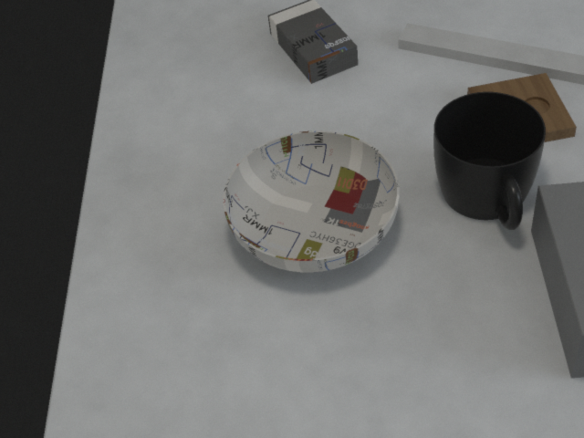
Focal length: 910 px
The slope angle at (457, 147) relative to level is 79 degrees.
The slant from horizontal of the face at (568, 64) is 0 degrees.
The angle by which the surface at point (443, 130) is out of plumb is 2 degrees.
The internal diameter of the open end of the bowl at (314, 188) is 14 centimeters.
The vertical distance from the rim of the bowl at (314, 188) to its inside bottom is 4 centimeters.
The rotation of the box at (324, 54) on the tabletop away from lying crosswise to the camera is 64 degrees.
